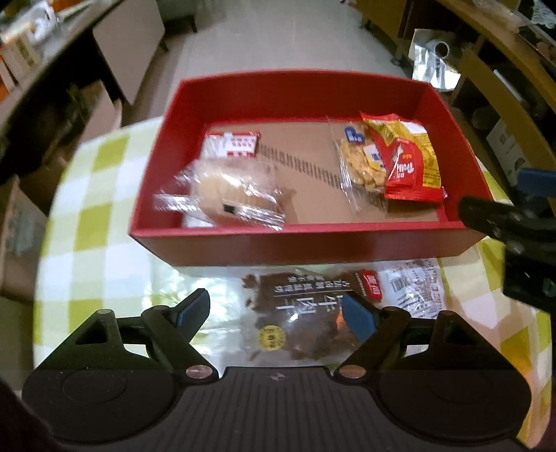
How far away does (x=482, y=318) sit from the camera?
0.614ft

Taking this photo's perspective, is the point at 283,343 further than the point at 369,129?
No

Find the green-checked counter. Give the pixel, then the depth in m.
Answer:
(90,216), 0.252 m

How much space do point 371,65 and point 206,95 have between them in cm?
84.0

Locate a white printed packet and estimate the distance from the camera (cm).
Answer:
(414, 289), 19.3 cm

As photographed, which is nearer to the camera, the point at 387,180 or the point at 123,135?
the point at 387,180

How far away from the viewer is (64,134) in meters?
0.397

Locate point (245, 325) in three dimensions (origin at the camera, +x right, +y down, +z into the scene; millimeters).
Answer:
(-24, 67, 185)

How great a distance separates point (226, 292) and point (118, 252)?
0.413 feet

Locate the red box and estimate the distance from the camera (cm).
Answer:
(313,245), 17.9 cm

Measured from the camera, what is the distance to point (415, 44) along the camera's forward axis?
0.530 metres

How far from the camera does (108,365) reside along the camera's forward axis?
0.175 feet

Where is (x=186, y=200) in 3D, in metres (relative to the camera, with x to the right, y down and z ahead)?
(-0.061, -0.023, 0.166)

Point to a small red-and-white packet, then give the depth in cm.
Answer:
(231, 144), 26.3 cm

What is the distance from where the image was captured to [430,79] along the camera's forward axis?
53.6 centimetres

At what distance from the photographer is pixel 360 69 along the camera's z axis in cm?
77.1

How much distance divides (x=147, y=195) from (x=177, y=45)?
1191 millimetres

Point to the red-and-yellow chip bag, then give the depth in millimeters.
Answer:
(408,163), 201 millimeters

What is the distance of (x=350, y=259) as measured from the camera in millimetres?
210

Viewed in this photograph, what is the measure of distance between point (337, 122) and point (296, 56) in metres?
0.754

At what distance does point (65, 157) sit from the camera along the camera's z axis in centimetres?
42.0

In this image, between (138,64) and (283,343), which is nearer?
(283,343)

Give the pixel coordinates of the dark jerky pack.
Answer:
(299,313)
